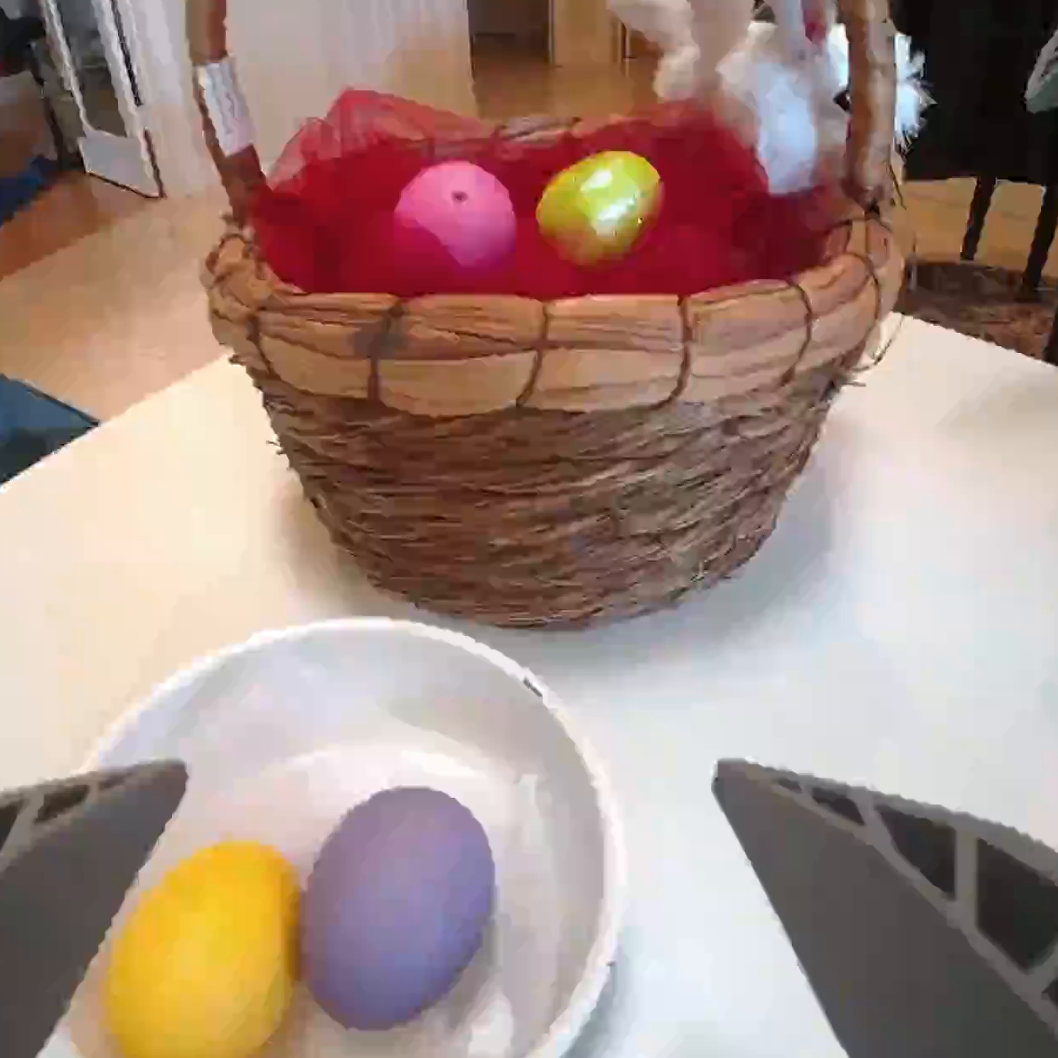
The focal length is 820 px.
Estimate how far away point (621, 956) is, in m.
0.209
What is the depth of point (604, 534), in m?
0.252
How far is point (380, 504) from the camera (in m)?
0.267
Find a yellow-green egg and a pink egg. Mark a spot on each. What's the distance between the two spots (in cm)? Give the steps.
Yellow-green egg: at (599, 203), depth: about 25.8 cm
Pink egg: at (456, 215), depth: about 24.5 cm
Difference in the image plane: about 4.7 cm
Depth difference = 25.8 - 24.5 = 1.3 cm
Total distance = sqrt(difference in the image plane^2 + depth difference^2) = sqrt(4.7^2 + 1.3^2) = 4.9 cm
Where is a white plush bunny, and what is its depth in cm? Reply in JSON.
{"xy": [789, 85], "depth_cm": 25.6}
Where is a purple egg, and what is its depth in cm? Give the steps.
Pixel: (402, 905)
Edges: (323, 1009), (465, 806)
Apparent size = sqrt((465 - 323)^2 + (1009 - 806)^2) = 248 px
Physical size: about 5.2 cm
Distance from the camera = focal length * physical size / apparent size = 820 * 5.2 / 248 = 17.2 cm
